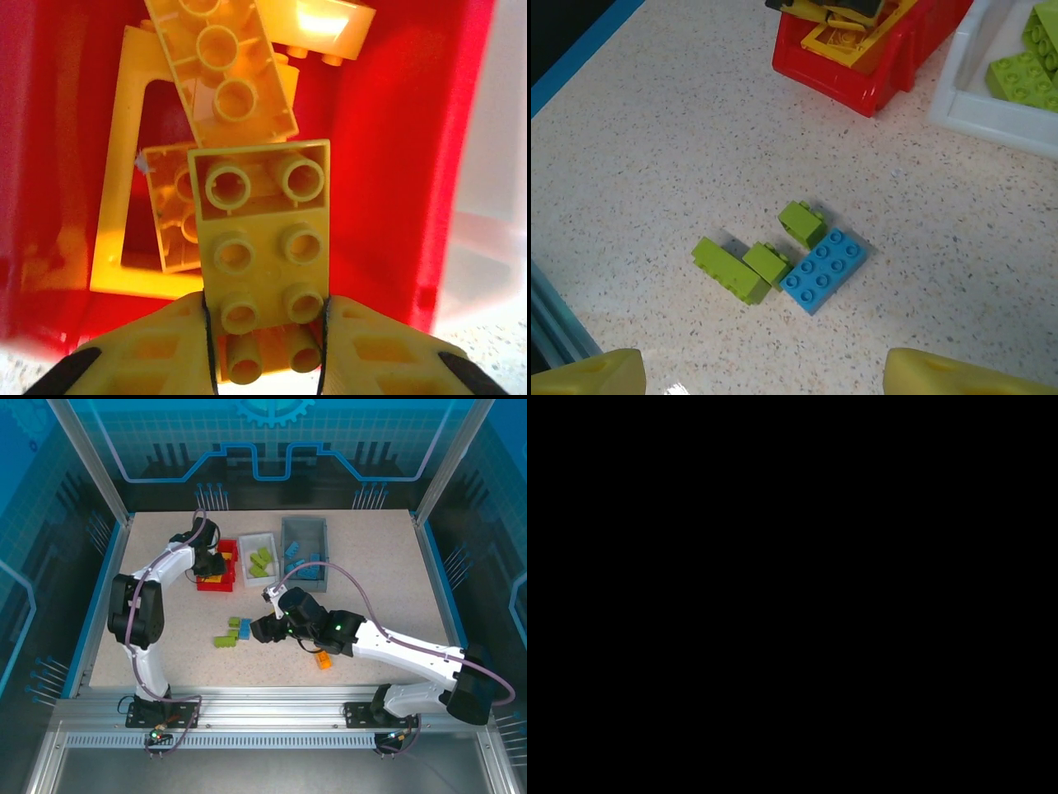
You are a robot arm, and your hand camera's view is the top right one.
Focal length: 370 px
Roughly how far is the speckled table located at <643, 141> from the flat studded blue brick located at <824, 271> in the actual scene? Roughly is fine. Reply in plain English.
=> The real-world distance between the speckled table located at <643, 141> and the flat studded blue brick located at <824, 271> is approximately 26 centimeters.
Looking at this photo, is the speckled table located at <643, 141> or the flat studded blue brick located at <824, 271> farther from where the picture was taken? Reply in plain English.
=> Of the speckled table located at <643, 141> and the flat studded blue brick located at <824, 271>, the more distant from the viewpoint is the speckled table.
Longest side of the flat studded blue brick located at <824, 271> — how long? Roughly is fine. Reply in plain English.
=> The longest visible dimension of the flat studded blue brick located at <824, 271> is 6 centimeters.
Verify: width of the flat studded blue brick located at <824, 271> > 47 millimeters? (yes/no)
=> no
